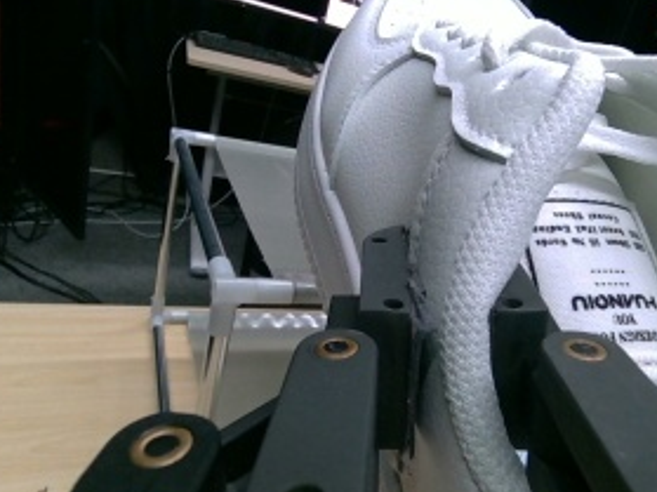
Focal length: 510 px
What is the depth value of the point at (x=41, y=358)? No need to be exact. That's 44 centimeters.
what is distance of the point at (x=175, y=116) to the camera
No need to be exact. It's about 211 centimeters away.
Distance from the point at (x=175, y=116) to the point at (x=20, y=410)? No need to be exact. Around 188 centimeters.
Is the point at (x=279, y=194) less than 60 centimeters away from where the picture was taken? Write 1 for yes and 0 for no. 1
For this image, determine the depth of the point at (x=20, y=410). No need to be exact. About 39 centimeters.
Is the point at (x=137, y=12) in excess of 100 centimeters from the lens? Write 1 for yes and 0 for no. 1
